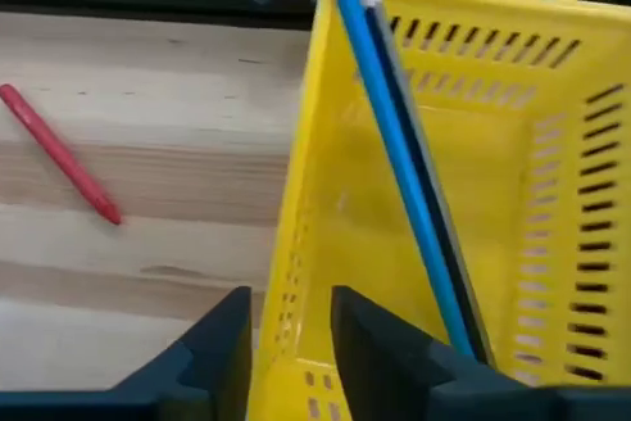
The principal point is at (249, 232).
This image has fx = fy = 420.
Input: Starting at the gripper's fingertips, how far do you go along each camera axis (x forward, y left, z up) to get to the red crayon? Answer in cm as x, y, z.
Output: 8.0, 10.1, 5.5
